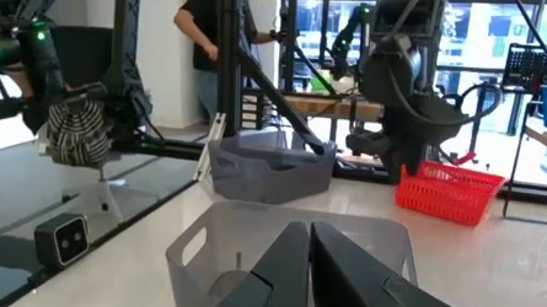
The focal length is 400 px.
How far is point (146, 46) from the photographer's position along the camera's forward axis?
376.1cm

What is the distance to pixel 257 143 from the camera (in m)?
0.788

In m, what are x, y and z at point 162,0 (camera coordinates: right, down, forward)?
(-0.968, -1.335, 3.642)

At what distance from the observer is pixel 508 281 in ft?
1.430

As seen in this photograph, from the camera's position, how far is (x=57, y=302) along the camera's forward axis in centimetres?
38.1

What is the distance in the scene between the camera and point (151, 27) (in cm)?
371.7

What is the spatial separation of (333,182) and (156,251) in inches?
14.30

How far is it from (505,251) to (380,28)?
0.325 m

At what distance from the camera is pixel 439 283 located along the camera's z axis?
1.407 feet

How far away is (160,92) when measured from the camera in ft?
12.651

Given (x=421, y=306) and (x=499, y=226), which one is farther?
(x=499, y=226)

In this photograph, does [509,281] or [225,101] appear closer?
[509,281]

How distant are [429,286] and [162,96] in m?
3.705

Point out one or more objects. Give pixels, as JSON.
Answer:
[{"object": "central grey basket", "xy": [220, 246]}]

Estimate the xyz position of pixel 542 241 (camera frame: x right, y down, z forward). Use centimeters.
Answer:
(36.9, 12.0, 53.5)

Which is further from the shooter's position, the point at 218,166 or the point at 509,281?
the point at 218,166

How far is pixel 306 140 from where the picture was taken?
790mm

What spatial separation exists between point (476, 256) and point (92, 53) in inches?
51.33
